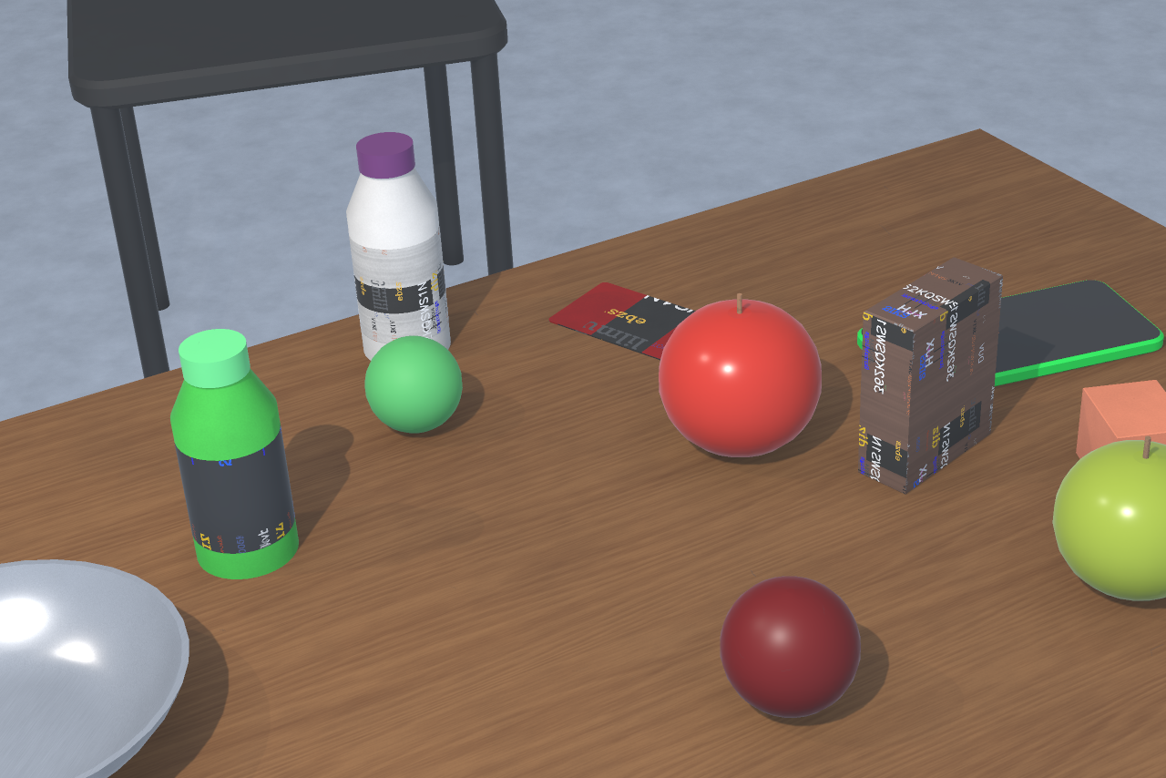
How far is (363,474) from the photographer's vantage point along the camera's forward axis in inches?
37.56

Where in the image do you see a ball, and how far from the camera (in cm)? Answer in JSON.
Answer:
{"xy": [414, 384], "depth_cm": 95.2}

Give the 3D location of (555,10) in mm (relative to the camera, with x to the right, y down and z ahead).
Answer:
(-47, -644, 3228)

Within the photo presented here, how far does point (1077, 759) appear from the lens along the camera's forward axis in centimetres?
75.7

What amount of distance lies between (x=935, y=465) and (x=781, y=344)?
3.86 inches

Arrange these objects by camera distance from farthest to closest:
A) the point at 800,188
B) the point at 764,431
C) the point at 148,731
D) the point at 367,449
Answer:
the point at 800,188, the point at 367,449, the point at 764,431, the point at 148,731

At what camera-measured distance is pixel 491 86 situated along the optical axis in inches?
76.19

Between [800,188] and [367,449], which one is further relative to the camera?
[800,188]

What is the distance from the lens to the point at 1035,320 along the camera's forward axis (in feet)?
3.396

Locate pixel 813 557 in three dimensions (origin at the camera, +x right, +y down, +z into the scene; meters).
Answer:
(0.106, 0.078, 0.878)

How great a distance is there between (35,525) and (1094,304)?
0.574 metres

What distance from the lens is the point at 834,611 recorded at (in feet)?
2.502

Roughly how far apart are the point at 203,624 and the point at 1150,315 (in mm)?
542

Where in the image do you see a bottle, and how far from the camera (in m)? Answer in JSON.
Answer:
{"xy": [231, 460], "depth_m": 0.850}

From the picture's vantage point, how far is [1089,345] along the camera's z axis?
3.313 ft

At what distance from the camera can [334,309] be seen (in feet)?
7.798

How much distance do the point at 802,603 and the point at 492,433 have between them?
0.267 metres

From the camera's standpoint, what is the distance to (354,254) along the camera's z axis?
1017 millimetres

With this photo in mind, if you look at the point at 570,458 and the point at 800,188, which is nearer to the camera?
the point at 570,458
